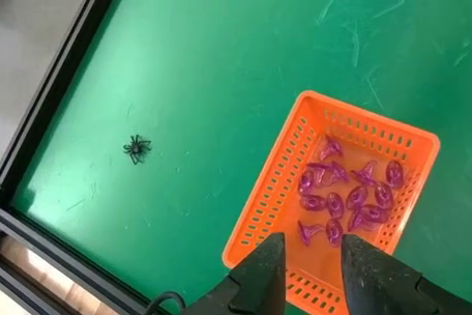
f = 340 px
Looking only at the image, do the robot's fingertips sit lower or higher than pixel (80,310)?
Higher
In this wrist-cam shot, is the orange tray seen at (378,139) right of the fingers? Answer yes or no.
Yes
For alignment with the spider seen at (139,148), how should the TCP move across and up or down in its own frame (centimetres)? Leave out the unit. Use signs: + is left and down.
+17.1, +2.8
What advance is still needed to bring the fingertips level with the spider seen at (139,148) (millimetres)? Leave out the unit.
266
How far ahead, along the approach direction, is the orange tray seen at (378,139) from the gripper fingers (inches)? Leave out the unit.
6.8
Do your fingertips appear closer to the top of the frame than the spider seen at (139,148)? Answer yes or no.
No
